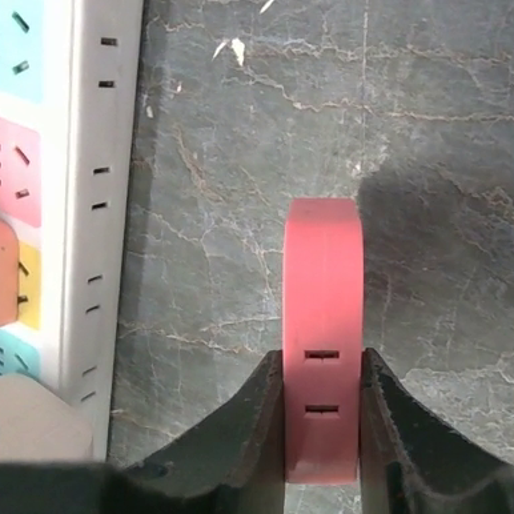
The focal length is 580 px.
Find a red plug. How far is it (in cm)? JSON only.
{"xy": [321, 306], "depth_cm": 12.4}
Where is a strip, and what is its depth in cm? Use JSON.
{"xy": [93, 173], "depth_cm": 19.4}
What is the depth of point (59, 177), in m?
0.19
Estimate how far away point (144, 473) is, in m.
0.07
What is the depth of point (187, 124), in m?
0.20
